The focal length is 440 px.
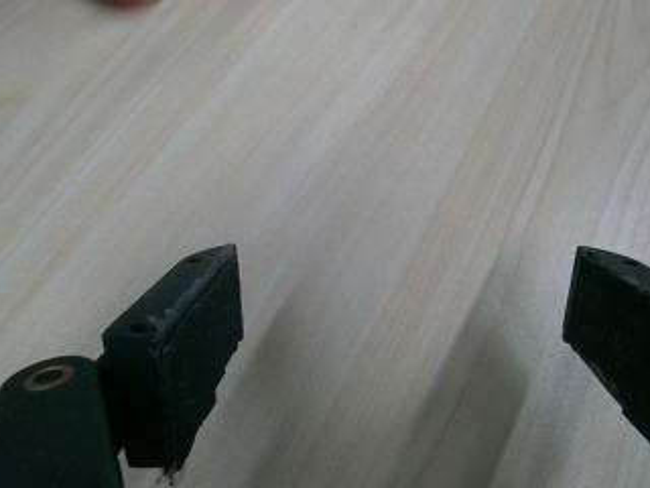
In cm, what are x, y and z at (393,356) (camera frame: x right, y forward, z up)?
(1.8, 11.6, -3.0)

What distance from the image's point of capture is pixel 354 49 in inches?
6.08

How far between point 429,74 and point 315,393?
0.361 feet

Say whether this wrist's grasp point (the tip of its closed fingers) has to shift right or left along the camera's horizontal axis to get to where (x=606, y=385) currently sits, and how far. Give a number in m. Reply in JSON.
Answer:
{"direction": "right", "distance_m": 0.034}

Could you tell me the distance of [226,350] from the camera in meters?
0.088

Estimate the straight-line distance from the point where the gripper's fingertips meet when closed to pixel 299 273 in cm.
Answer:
3.0

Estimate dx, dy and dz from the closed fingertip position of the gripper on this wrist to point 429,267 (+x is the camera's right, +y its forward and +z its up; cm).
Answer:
(1.0, 1.2, 0.1)

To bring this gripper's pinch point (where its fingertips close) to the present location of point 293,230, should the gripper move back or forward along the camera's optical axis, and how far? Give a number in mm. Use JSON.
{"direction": "forward", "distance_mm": 18}

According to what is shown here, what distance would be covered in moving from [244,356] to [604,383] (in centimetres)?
8.4

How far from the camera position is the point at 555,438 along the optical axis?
0.106 meters

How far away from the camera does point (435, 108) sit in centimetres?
14.4

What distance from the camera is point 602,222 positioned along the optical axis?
0.415 feet

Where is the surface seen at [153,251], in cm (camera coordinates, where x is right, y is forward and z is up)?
(-4.8, 13.0, -0.2)

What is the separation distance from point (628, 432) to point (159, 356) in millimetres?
113

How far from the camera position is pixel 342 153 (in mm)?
139

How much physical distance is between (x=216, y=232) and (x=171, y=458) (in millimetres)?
72

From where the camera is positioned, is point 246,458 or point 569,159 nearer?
point 246,458

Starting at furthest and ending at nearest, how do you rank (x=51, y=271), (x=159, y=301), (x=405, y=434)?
(x=51, y=271) → (x=405, y=434) → (x=159, y=301)

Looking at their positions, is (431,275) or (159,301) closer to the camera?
(159,301)

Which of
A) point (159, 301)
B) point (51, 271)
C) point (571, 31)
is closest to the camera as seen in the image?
point (159, 301)

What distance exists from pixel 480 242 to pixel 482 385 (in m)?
0.040

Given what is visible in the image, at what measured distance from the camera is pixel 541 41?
0.153 metres

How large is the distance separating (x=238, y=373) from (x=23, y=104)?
4.45 inches

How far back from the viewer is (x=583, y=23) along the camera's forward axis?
0.156m

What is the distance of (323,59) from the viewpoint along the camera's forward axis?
0.502 ft

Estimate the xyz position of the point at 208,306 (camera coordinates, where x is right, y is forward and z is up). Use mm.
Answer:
(-20, 79, -11)
